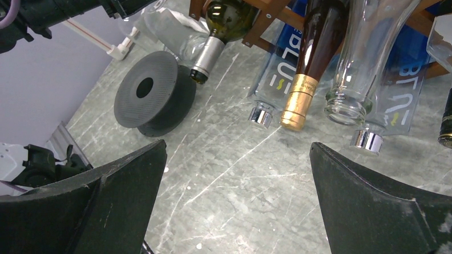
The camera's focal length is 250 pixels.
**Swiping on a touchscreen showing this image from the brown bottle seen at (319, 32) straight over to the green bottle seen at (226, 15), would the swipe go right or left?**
left

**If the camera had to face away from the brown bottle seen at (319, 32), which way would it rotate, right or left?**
left

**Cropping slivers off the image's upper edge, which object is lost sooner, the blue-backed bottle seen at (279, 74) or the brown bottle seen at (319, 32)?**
the brown bottle

